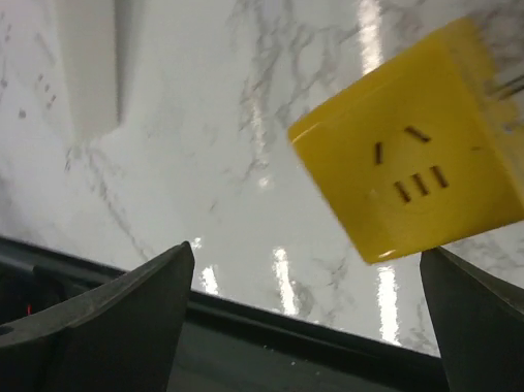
After flipping this image so top swaps with bottom, is the yellow cube-shaped plastic plug on the right or left? Answer in JSON.
Answer:
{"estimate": "right"}
If the robot shifts sideways to the camera's right, does it go away from or toward the yellow cube-shaped plastic plug? Answer in JSON.
Answer:
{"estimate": "toward"}
